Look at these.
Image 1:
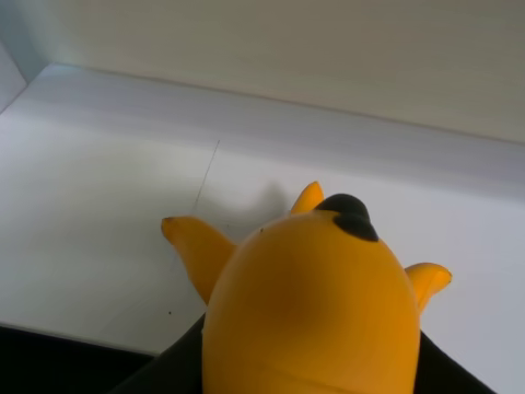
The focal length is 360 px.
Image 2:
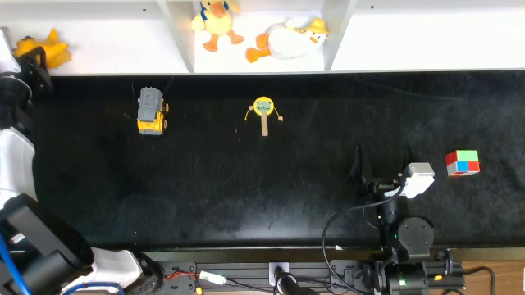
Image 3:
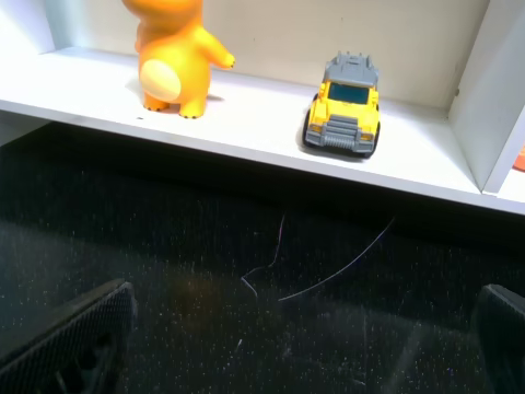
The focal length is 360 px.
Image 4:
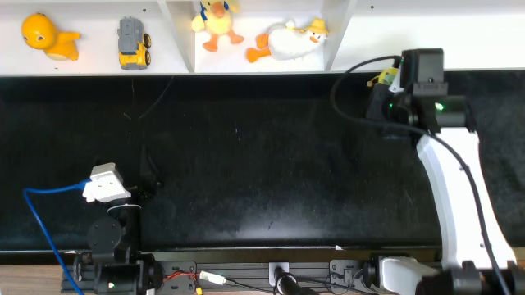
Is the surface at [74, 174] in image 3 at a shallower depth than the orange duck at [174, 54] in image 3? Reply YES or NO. NO.
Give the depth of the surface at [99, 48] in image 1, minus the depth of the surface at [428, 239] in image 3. -98 millimeters.
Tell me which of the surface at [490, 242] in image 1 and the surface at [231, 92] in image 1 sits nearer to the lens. The surface at [490, 242] in image 1.
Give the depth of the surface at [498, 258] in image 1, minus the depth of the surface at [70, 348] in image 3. 128 millimeters.
